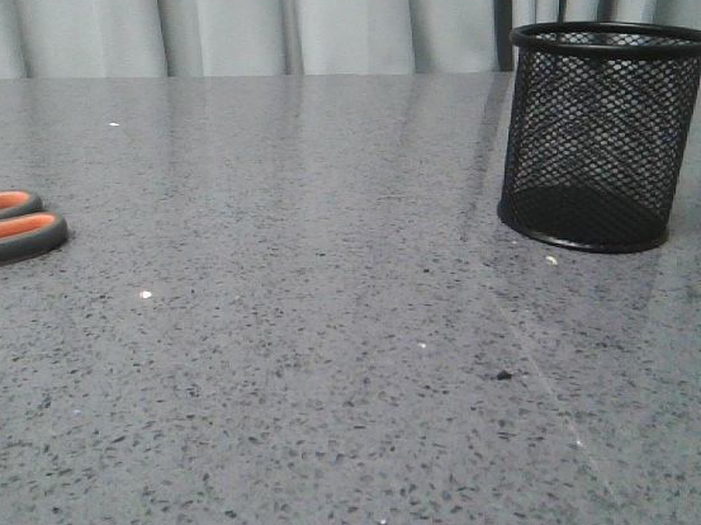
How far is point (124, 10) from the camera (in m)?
0.675
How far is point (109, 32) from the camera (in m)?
0.685
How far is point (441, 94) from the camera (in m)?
0.754
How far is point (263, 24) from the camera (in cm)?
68.9
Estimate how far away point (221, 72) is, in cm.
70.5
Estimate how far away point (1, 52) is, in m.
0.691
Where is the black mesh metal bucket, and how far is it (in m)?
(593, 149), 0.281 m
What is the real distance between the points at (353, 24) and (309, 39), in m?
0.051
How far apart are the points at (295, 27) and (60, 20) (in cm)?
27.4
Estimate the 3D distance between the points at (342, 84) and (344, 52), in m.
0.035
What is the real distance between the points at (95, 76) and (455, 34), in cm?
42.8
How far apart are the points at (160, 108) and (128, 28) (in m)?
0.093
